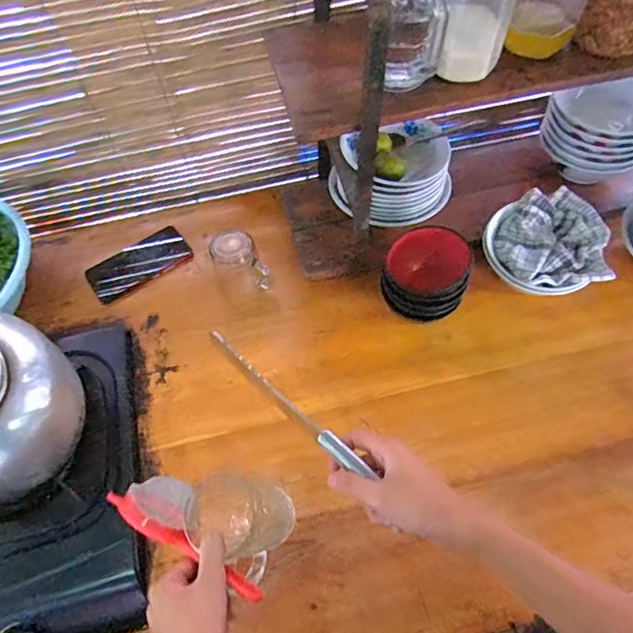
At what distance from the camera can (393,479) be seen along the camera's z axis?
46.5 cm

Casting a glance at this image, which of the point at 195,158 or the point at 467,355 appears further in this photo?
the point at 195,158

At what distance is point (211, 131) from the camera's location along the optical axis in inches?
32.01

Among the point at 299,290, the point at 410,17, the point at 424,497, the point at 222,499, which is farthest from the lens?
the point at 299,290

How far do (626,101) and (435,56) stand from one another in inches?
16.97

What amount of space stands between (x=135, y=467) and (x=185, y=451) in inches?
2.64

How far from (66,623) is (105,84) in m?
0.686

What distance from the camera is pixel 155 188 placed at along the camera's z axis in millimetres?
856

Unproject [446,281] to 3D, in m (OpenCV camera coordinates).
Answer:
(0.163, -0.044, 0.653)

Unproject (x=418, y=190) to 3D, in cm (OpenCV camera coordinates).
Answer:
(14.3, -17.6, 72.3)

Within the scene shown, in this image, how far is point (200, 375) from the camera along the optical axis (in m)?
0.727

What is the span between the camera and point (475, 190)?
83.3 cm

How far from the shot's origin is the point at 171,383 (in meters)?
0.722

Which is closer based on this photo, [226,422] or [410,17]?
[410,17]

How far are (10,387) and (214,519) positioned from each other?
25.6 centimetres

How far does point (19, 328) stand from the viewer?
582 mm

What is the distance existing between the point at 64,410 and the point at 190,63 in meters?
0.487

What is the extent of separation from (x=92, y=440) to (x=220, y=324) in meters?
0.229

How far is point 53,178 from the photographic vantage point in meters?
0.845

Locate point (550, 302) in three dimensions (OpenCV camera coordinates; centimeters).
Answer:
(33.3, -2.0, 73.9)

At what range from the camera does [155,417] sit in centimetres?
69.6

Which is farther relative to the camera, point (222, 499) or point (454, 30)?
point (222, 499)

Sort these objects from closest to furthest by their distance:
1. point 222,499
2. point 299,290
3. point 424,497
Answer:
point 424,497 → point 222,499 → point 299,290
